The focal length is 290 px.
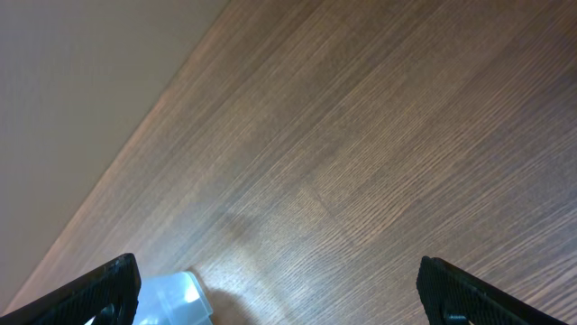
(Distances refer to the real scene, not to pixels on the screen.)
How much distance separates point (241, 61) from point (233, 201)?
0.202 m

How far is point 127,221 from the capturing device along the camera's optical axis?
487 mm

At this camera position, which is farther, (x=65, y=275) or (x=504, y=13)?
(x=65, y=275)

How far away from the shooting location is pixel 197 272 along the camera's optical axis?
1.351 feet

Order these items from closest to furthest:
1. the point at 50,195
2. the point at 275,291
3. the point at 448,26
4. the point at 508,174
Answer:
the point at 508,174 → the point at 448,26 → the point at 275,291 → the point at 50,195

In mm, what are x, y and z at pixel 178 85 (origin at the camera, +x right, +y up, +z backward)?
(-174, 124, -474)

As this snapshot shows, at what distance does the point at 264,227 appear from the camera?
1.232ft

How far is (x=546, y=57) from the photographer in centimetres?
27.1

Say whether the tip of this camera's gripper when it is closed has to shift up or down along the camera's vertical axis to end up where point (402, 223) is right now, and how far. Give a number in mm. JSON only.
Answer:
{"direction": "down", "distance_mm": 30}

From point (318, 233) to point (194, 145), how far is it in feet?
0.757

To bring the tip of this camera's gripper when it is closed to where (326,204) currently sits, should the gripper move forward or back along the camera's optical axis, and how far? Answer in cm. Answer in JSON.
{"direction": "forward", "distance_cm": 24.9}

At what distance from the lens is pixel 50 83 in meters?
0.386

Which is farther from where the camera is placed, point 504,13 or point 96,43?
point 96,43

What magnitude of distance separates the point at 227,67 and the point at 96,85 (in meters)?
0.191

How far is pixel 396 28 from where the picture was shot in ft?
1.099

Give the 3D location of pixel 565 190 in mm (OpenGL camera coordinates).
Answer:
(245, -25, -254)

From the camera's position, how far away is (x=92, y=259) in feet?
1.684

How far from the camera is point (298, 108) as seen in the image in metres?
0.376

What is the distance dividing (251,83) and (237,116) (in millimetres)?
51

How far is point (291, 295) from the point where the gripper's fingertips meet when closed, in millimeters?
283

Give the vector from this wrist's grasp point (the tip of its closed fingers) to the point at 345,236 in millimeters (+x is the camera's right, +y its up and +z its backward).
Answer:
(68, -50, -235)

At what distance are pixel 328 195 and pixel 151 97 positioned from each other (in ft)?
1.123

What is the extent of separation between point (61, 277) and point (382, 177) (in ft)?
1.992

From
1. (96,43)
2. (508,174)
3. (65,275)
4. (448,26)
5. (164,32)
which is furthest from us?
(65,275)

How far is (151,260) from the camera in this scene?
45.2 centimetres

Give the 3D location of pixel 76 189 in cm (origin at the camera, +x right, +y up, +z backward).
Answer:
(-37.6, -5.0, -52.0)
